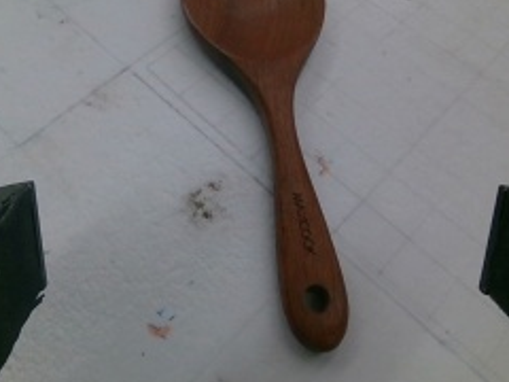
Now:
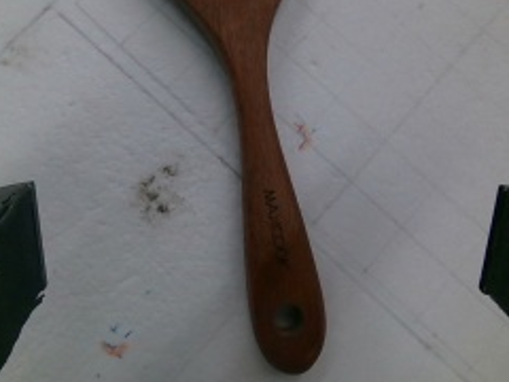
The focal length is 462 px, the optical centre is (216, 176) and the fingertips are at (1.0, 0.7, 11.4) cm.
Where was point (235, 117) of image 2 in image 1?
[268, 147]
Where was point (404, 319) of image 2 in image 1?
[418, 316]
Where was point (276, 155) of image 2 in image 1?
[302, 170]
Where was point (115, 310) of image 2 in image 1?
[162, 296]
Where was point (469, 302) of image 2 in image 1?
[475, 304]
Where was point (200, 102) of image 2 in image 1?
[240, 138]
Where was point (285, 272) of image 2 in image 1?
[312, 259]
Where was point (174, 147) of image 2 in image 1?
[218, 169]
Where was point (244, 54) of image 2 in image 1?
[276, 97]
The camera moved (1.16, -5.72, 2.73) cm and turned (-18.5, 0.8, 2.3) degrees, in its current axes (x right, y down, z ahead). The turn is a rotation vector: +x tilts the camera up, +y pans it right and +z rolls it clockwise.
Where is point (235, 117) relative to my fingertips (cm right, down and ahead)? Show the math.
In image 1: (268, 147)
Lens distortion: small
With the camera's turn undone = (268, 147) rotated by (18.5, -0.8, -2.3) degrees = (261, -13)
Shift in y = -13 − 117 = -130 px
Pixels from centre = -13 − 176 = -189 px
Depth = (focal length × move down − pixels from centre × move ahead) ÷ shift = (462 × (-5.72) − (-189) × 2.73) ÷ (-130) = (-2642.64 − (-515.97)) ÷ (-130) = -2126.67 ÷ (-130) = 16.4 cm
Right of the camera = (x − centre x) × depth ÷ focal length = (235 − 216) × 16.4 ÷ 462 = 0.7 cm
Down from the camera = (y − centre y) × depth ÷ focal length = (117 − 176) × 16.4 ÷ 462 = -2.1 cm
Offset = (right, down, depth) − fingertips = (0.7, -2.1, 16.4) − (1.0, 0.7, 11.4) = (-0.3, -2.8, 5.0) cm
If I closed now, would that point be between the fingertips? no
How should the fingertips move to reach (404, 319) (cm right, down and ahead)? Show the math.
In image 1: (418, 316)
Lens distortion: small
With the camera's turn undone = (418, 316) rotated by (18.5, -0.8, -2.3) degrees = (405, 155)
Shift in y = 155 − 319 = -164 px
Pixels from centre = 155 − 176 = -21 px
Depth = (focal length × move down − pixels from centre × move ahead) ÷ shift = (462 × (-5.72) − (-21) × 2.73) ÷ (-164) = (-2642.64 − (-57.33)) ÷ (-164) = -2585.31 ÷ (-164) = 15.8 cm
Right of the camera = (x − centre x) × depth ÷ focal length = (404 − 216) × 15.8 ÷ 462 = 6.4 cm
Down from the camera = (y − centre y) × depth ÷ focal length = (319 − 176) × 15.8 ÷ 462 = 4.9 cm
Offset = (right, down, depth) − fingertips = (6.4, 4.9, 15.8) − (1.0, 0.7, 11.4) = (5.4, 4.2, 4.4) cm
If I closed now, would that point be between the fingertips? no
